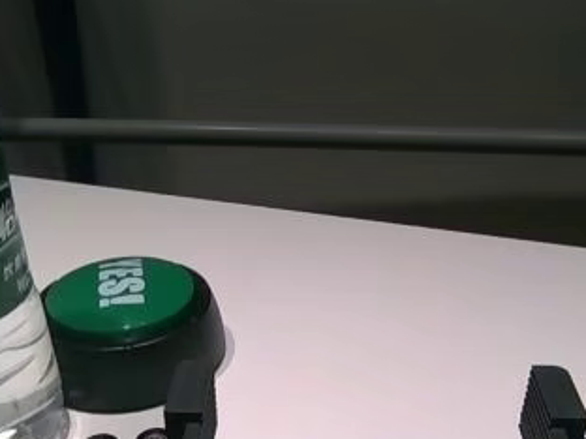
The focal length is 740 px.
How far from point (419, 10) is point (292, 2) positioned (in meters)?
0.144

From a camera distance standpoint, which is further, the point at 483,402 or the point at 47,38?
the point at 47,38

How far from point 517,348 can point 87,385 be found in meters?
0.197

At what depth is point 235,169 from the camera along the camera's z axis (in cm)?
97.1

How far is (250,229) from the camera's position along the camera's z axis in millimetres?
476

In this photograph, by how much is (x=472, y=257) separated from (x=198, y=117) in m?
0.593

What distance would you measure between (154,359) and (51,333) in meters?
0.044

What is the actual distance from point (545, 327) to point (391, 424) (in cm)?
11.1

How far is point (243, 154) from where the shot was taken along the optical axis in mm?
956

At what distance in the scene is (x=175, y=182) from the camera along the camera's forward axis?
1007 millimetres

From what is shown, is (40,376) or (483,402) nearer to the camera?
(40,376)

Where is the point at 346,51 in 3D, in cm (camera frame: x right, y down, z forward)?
(6.2, -19.1, 87.2)

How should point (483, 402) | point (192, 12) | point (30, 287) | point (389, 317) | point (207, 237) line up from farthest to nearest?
point (192, 12) → point (207, 237) → point (389, 317) → point (483, 402) → point (30, 287)

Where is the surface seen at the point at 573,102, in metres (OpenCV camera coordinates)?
(0.315, -0.130, 0.833)

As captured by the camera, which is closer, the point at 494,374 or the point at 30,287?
the point at 30,287

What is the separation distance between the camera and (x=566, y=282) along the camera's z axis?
1.322ft

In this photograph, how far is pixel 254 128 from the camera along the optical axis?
0.822m

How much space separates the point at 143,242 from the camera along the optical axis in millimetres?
464

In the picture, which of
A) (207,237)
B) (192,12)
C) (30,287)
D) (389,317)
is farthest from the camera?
(192,12)

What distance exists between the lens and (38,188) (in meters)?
0.551

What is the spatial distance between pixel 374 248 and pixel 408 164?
48.0cm

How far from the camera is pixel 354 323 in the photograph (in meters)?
0.372

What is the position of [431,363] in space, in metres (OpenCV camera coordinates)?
(0.065, 0.067, 0.340)
